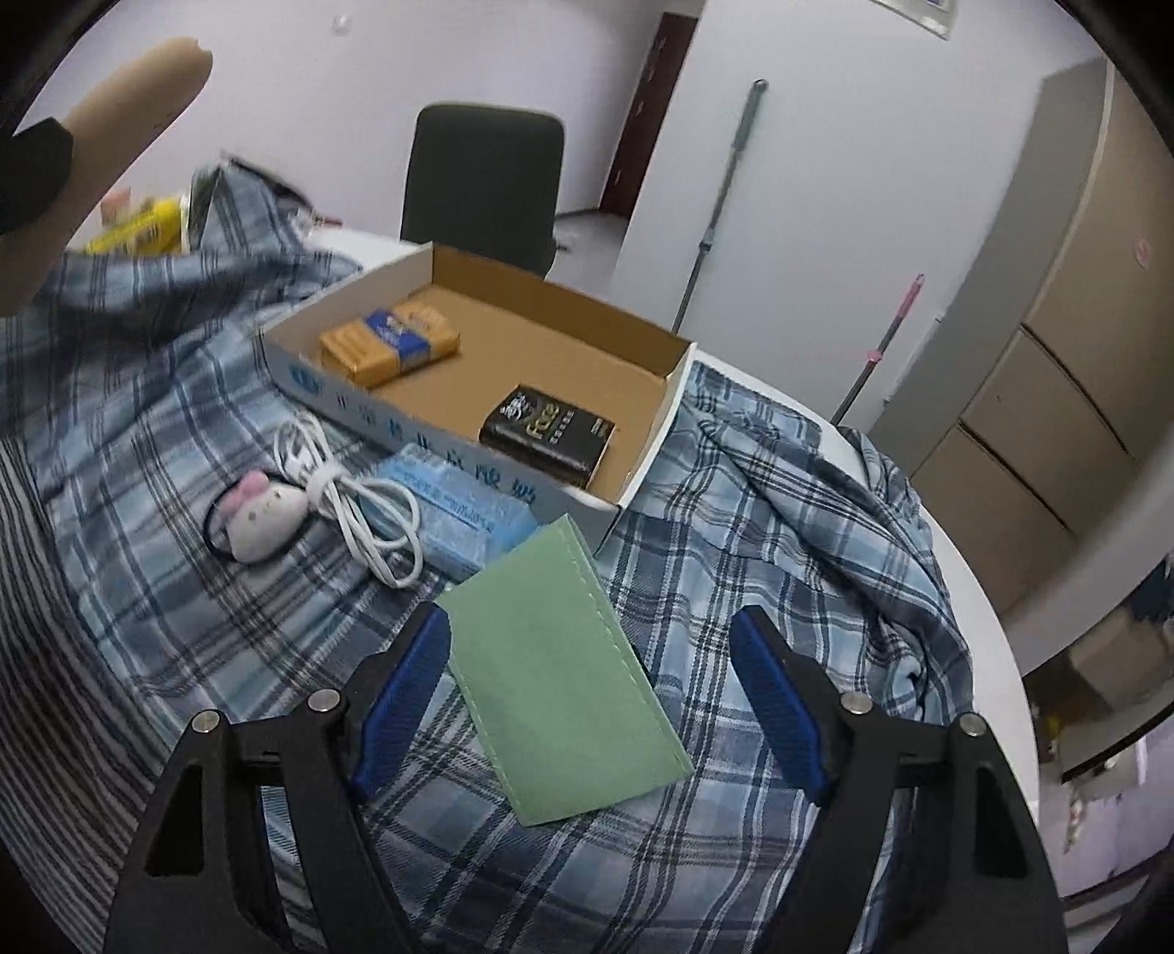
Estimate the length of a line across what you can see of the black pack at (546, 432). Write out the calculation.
Real span: about 6.5 cm
Opposite edges: (494, 408), (601, 458)
Apparent span = sqrt((601 - 494)^2 + (458 - 408)^2) = 118 px
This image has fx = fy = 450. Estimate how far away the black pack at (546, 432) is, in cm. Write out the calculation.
Depth = focal length * real span / apparent span = 450 * 6.5 / 118 = 24.8 cm
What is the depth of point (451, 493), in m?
0.196
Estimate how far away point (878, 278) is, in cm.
96.2
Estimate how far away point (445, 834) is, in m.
0.121
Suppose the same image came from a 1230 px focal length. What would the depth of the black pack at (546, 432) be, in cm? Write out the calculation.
Depth = focal length * real span / apparent span = 1230 * 6.5 / 118 = 67.8 cm
